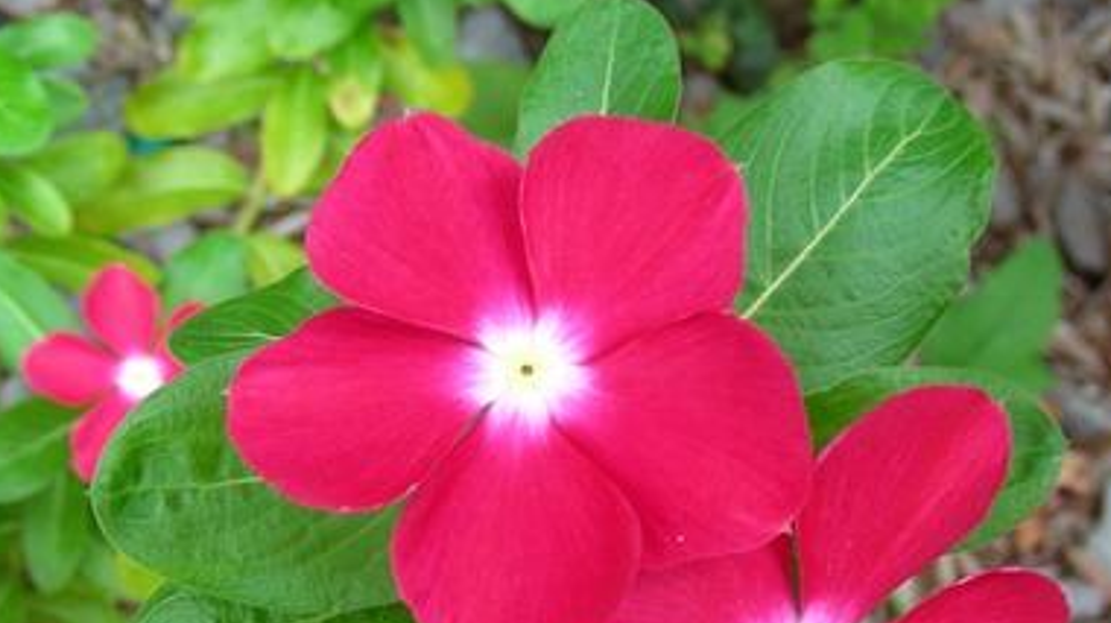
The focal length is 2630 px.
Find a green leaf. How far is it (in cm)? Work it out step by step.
Location: (858, 214)
Edges: (823, 387), (884, 65)
Apparent span = √((884 − 823)² + (387 − 65)²) = 328 px
True span ≈ 2.9 cm
Depth = focal length × true span / apparent span = 2630 × 2.9 / 328 = 23.3 cm
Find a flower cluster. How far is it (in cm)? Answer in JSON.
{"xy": [653, 519], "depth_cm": 20.2}
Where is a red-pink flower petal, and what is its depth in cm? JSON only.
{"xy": [516, 548], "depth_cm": 20.1}
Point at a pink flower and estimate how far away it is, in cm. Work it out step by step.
Location: (530, 378)
Edges: (337, 179), (706, 554)
Apparent span = √((706 − 337)² + (554 − 179)²) = 526 px
True span ≈ 4.0 cm
Depth = focal length × true span / apparent span = 2630 × 4.0 / 526 = 20.0 cm
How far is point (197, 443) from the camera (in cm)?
21.8
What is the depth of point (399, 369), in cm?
20.5
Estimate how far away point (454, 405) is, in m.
0.21
